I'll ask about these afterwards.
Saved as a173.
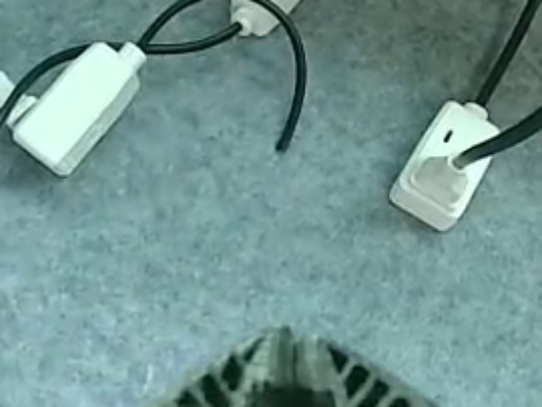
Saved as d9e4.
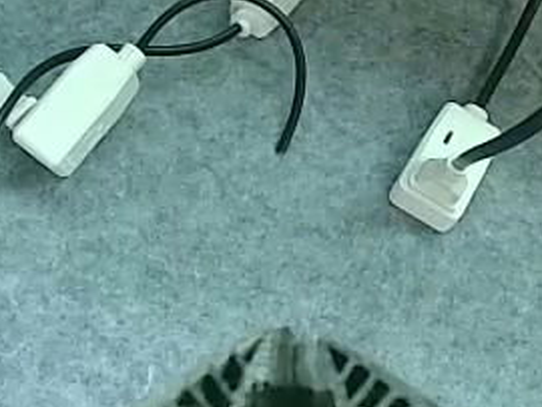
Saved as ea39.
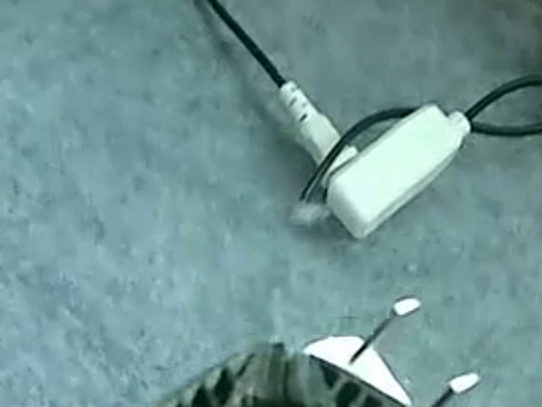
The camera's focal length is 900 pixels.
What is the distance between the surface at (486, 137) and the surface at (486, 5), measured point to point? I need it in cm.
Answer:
That's roughly 6.3 cm.
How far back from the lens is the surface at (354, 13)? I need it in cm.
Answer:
About 36.1 cm.
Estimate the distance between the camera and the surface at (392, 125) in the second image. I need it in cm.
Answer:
It's about 40.1 cm away.
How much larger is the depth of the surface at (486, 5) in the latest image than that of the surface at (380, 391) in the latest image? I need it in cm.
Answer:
It's 25.4 cm deeper.
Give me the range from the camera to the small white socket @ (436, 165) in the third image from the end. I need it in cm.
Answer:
That's 36.1 cm.
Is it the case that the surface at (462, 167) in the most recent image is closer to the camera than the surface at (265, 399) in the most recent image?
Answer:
No
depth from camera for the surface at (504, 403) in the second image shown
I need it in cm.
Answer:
It's roughly 35.8 cm from the lens.
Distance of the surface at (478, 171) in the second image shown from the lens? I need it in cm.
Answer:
The surface at (478, 171) in the second image shown sits about 37.2 cm away.
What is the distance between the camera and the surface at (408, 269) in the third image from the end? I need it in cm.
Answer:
Around 37.6 cm.
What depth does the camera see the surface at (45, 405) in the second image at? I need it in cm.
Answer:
It's roughly 34.0 cm from the lens.
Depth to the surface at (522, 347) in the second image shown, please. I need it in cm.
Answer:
That's 36.7 cm.
